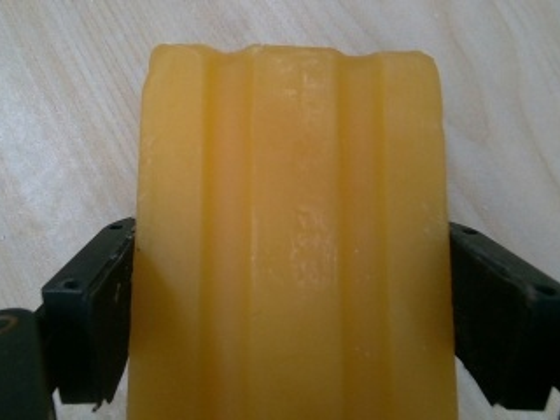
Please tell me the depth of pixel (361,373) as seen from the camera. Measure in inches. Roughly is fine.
About 3 inches
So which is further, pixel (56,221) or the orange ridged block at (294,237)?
Pixel (56,221)
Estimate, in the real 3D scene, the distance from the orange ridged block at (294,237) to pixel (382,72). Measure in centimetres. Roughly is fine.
About 4 centimetres
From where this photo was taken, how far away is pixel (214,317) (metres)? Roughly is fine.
About 0.08 metres
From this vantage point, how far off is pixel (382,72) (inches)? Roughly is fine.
About 3 inches
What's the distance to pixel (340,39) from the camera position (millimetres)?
About 127 millimetres
